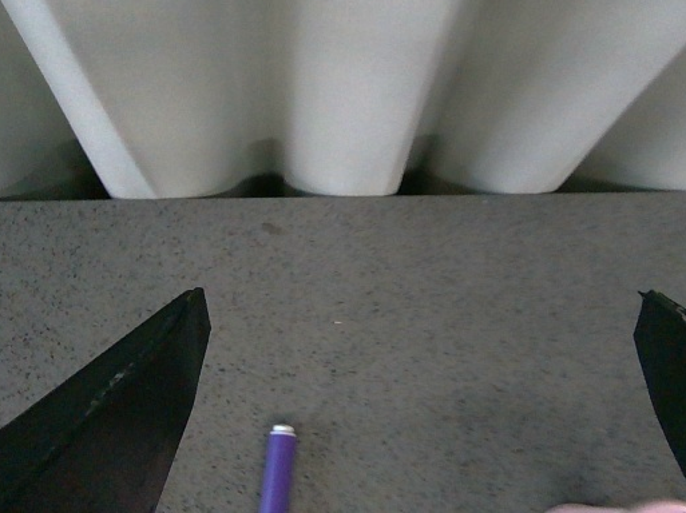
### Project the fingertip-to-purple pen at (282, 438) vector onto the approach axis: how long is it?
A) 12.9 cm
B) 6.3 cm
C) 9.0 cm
A

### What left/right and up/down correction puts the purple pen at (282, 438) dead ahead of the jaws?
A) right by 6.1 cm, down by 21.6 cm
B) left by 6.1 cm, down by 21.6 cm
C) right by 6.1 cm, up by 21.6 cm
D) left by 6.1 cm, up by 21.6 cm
B

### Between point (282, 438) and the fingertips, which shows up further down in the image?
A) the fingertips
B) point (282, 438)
B

